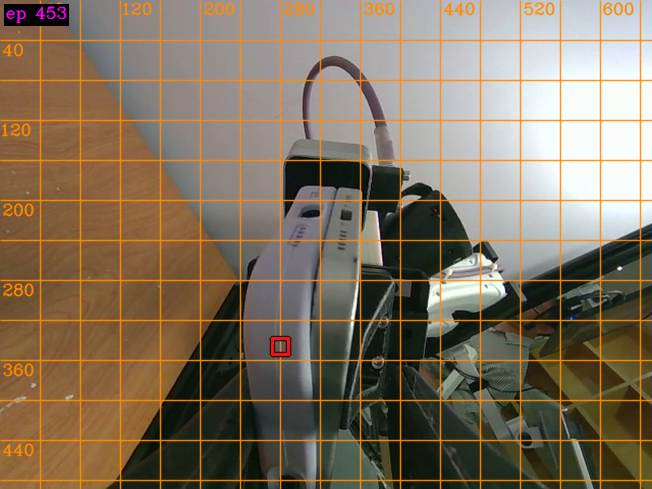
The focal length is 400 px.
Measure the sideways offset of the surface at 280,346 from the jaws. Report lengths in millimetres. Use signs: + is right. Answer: -9
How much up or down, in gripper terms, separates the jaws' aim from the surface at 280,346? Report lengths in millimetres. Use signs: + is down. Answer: -21
